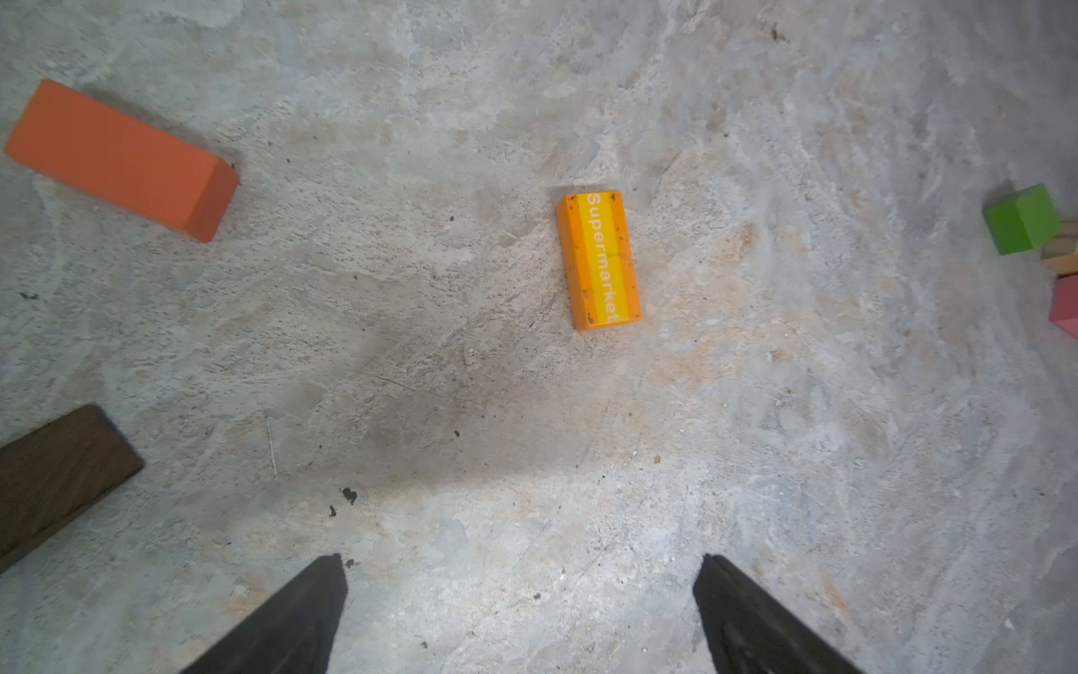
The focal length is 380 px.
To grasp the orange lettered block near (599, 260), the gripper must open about 3.2 cm.
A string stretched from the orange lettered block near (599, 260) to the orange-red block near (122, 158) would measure 18.6 cm.
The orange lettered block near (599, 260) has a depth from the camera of 17.2 cm.
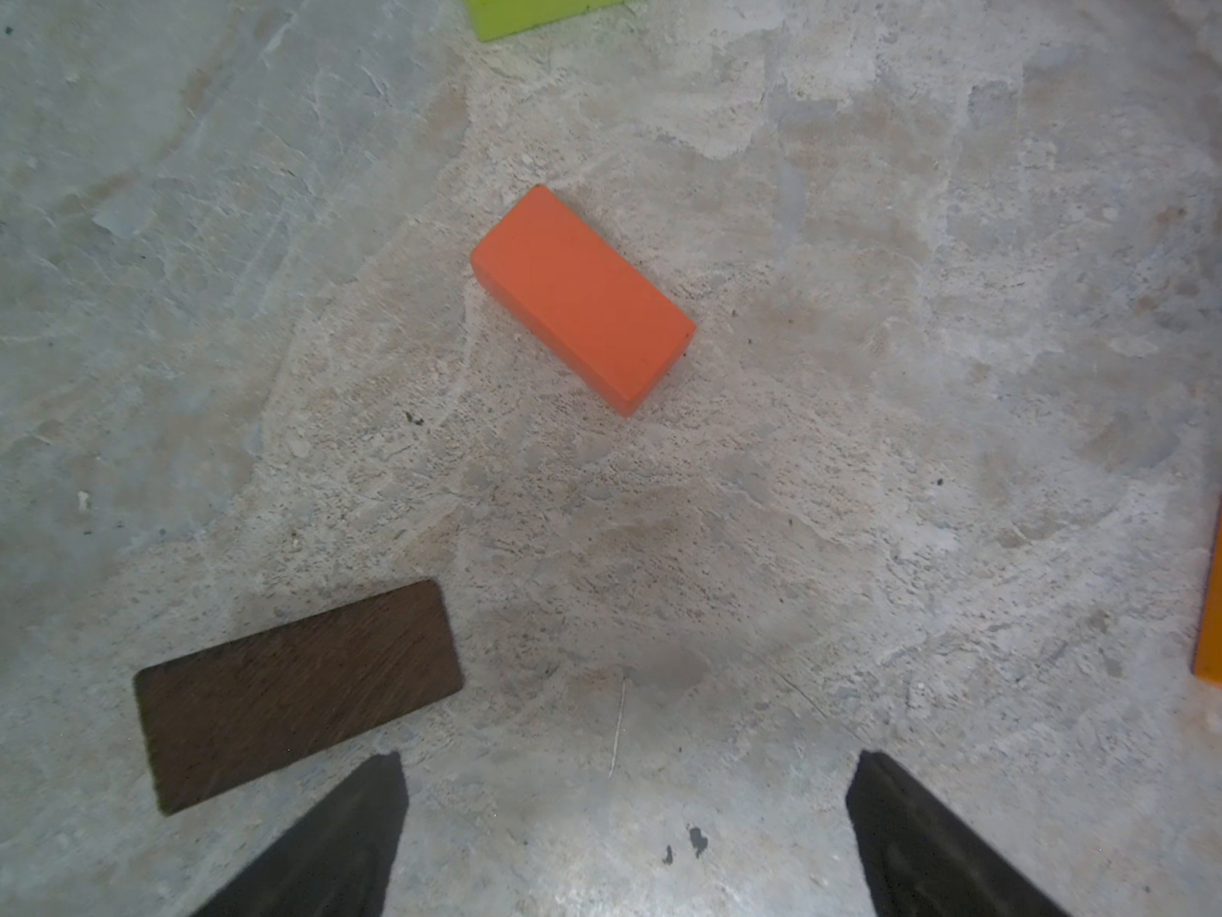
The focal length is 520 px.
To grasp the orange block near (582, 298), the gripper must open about 3.2 cm.
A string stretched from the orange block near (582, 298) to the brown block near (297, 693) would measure 11.8 cm.
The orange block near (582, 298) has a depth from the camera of 14.5 cm.
